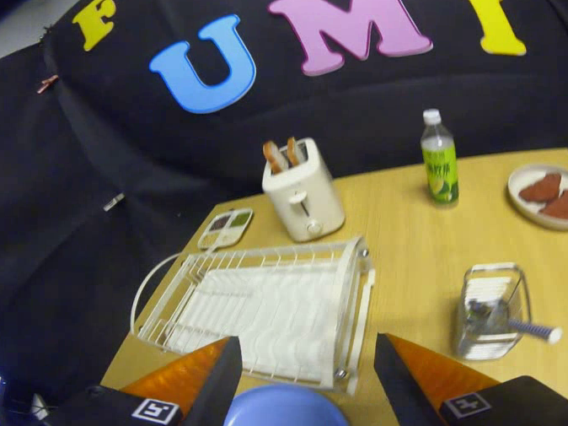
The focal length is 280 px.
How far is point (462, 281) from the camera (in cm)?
35.9
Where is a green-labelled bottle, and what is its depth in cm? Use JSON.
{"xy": [437, 141], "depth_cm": 41.1}
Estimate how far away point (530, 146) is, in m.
0.580
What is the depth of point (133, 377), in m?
0.417
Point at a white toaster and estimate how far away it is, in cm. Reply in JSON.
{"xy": [298, 189], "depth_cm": 48.9}
